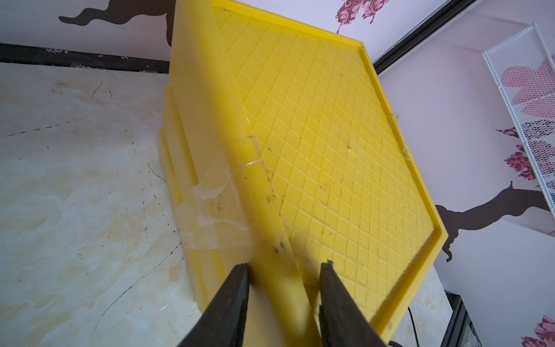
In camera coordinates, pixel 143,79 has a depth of 0.29 m.
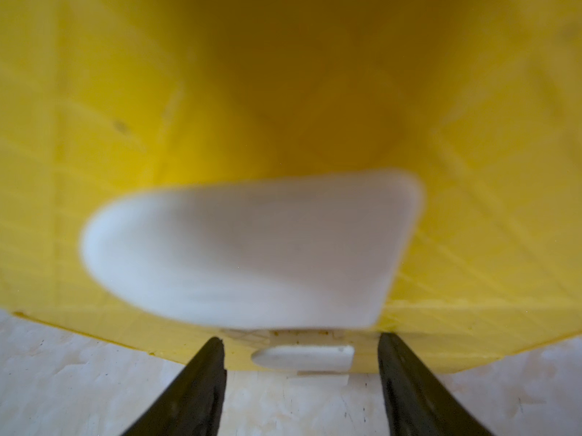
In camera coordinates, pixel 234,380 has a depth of 0.20 m.
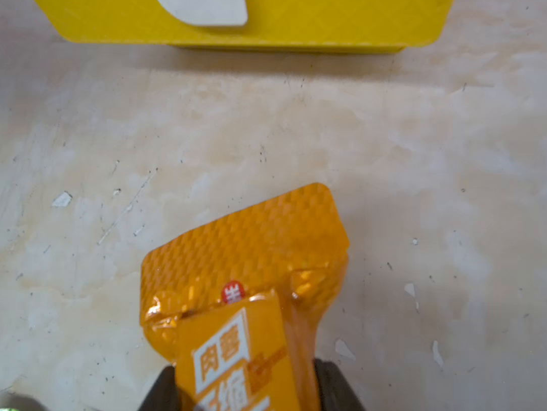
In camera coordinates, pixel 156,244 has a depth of 0.20 m.
